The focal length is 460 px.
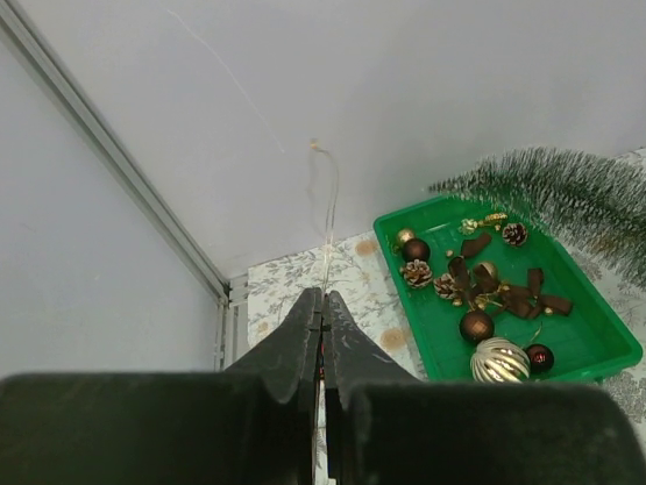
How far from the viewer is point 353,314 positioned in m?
0.757

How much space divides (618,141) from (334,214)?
20.34 inches

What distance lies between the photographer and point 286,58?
0.613 meters

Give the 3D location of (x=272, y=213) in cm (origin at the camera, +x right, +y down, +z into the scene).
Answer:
(-8.9, -5.2, 81.0)

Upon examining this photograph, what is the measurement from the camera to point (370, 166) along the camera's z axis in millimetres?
761

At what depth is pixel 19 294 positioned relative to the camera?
0.457 metres

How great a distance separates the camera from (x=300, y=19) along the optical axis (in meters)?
0.578

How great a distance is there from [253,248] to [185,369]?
255 millimetres

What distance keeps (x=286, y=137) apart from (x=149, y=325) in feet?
1.135

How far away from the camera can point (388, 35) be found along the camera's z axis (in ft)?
1.985

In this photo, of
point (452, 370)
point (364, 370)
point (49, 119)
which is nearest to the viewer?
point (364, 370)

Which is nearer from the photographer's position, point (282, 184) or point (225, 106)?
point (225, 106)

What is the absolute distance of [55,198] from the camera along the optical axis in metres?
0.544

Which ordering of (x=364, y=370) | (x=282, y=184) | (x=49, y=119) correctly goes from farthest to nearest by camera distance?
(x=282, y=184) > (x=49, y=119) > (x=364, y=370)

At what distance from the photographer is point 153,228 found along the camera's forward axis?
0.748 metres

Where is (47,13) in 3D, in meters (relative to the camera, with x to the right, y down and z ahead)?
(-0.333, -0.277, 0.542)

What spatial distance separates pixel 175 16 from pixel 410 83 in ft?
1.086

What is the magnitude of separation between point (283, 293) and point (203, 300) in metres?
0.152

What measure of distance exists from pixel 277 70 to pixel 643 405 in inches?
24.79

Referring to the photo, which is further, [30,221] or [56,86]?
[56,86]

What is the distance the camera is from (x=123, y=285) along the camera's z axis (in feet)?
2.063

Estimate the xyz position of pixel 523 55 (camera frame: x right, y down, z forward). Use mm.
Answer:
(291, -272, 648)

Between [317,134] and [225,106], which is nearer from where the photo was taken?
[225,106]
